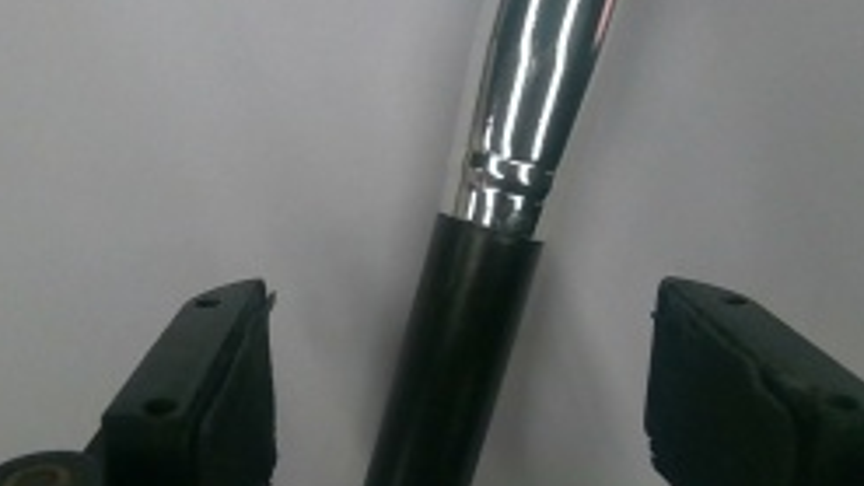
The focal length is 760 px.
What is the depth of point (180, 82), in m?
0.12
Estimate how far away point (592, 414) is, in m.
0.13
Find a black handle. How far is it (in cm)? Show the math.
Position in the image: (480, 260)
Edge pixels: (380, 445), (474, 471)
Size in the image = sqrt((474 - 380)^2 + (471 - 445)^2) = 98 px
True size ≈ 1.5 cm
Depth = focal length * true size / size in the image = 760 * 1.5 / 98 = 11.6 cm
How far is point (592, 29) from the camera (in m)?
0.10
